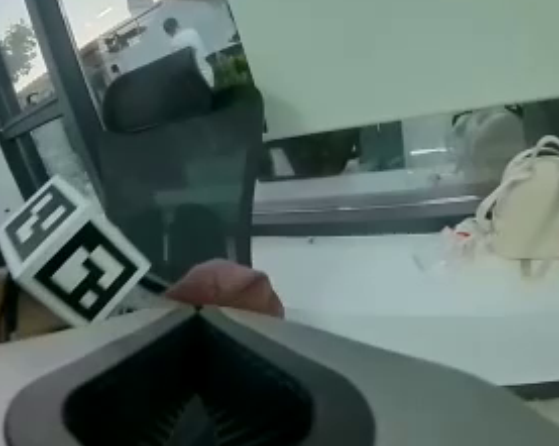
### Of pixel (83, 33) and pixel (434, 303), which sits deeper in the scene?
pixel (83, 33)

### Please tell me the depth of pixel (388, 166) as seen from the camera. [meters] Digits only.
1.13

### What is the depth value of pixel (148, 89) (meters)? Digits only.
0.68

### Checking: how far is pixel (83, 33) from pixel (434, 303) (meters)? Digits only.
1.48

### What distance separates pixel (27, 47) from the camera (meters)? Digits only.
1.00

